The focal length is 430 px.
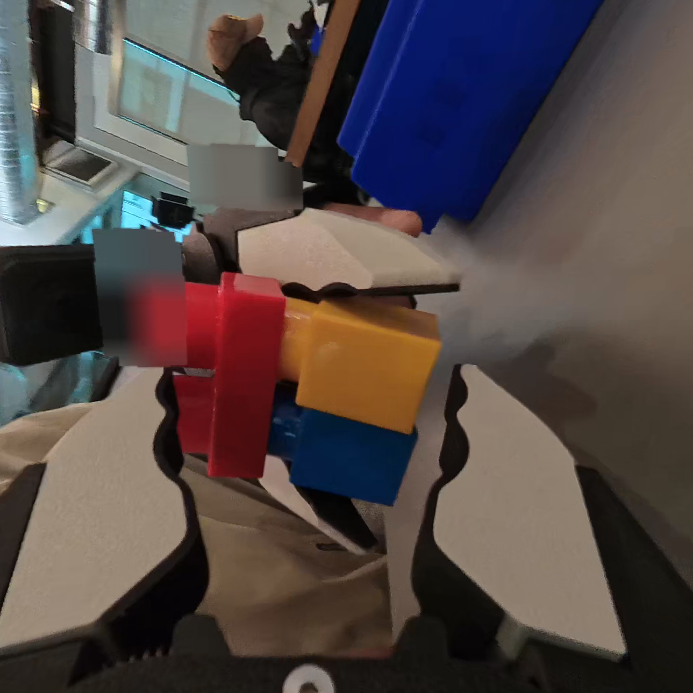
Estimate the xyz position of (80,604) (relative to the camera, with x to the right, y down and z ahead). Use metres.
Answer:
(-0.038, 0.037, 0.055)

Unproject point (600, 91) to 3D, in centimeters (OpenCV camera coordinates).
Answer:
(13.5, -13.3, 26.4)

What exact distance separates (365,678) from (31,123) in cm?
429.1

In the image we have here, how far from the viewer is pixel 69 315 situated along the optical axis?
0.566ft

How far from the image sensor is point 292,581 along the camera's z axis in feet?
1.096

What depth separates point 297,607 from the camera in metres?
0.320

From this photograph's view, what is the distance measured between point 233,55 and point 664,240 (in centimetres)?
204.2

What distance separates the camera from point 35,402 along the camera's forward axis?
3.865m

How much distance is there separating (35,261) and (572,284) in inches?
9.21

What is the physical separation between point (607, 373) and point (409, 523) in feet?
0.503

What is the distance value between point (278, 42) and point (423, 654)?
5.444m

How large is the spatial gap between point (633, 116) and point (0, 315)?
0.290 m

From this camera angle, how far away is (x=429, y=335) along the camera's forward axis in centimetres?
12.7

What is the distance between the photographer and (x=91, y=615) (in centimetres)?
5.4

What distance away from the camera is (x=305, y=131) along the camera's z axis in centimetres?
72.1

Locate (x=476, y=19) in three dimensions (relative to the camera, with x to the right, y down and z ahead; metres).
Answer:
(0.074, -0.187, 0.286)

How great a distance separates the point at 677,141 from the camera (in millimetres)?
200

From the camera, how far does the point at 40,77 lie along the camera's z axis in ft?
13.300
